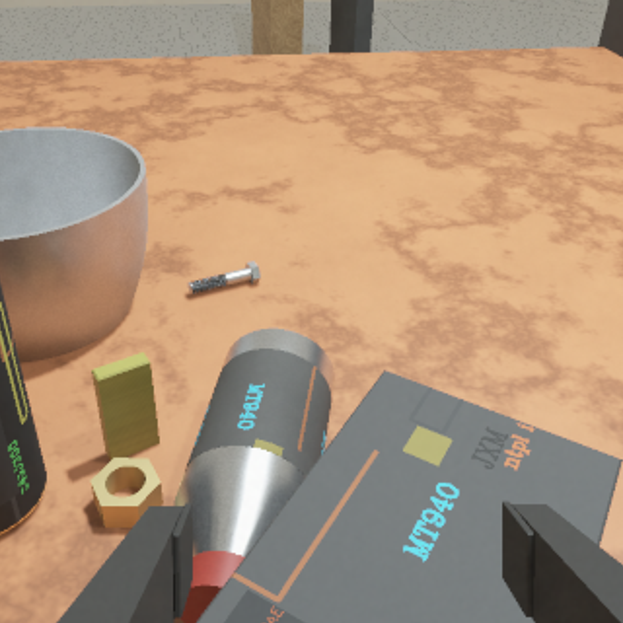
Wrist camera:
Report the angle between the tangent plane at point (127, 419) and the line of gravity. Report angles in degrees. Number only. 0
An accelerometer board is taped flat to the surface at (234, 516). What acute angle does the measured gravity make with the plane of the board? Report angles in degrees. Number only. 61
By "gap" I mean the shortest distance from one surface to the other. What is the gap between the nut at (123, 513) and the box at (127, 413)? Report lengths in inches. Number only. 0.4
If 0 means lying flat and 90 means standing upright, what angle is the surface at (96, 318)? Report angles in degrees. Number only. 73
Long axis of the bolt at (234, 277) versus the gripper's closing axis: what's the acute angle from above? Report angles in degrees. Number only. 26
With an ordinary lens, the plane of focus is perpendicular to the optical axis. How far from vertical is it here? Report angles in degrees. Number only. 36
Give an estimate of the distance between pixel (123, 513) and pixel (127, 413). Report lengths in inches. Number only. 1.7
